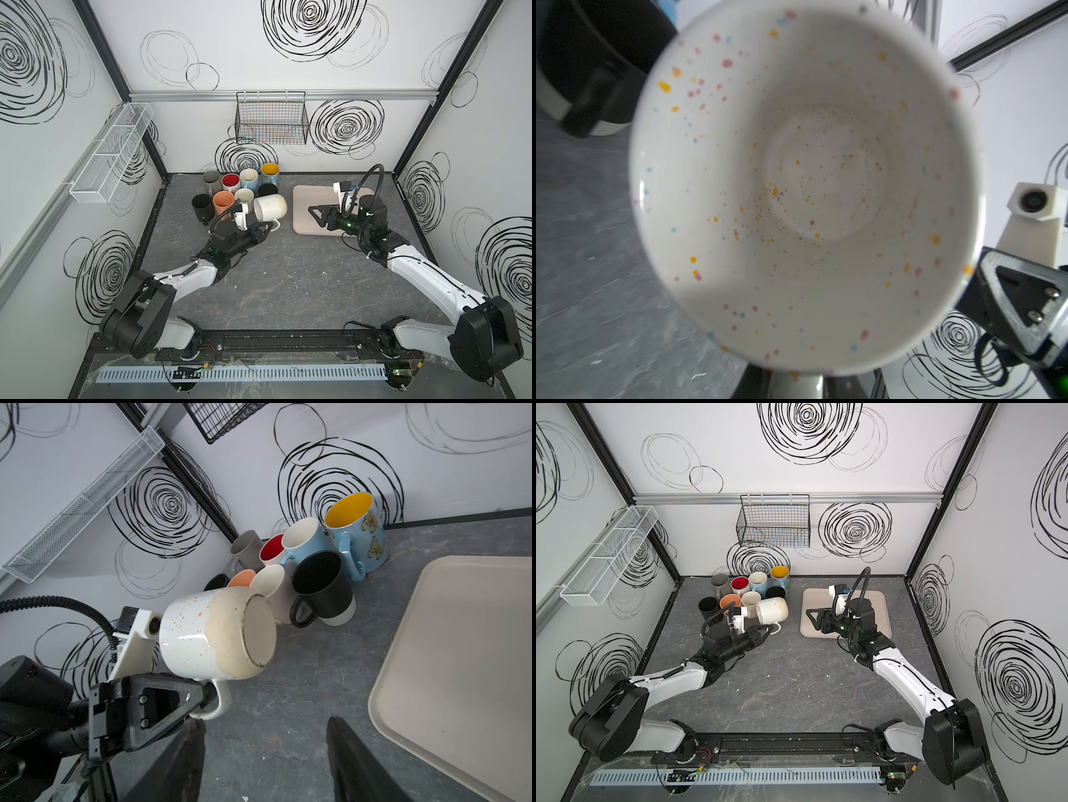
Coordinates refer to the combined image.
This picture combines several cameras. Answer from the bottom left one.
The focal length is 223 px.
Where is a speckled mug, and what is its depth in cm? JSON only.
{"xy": [219, 632], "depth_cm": 18.9}
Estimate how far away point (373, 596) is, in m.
0.392
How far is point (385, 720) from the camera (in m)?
0.278
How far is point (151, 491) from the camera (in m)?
0.683
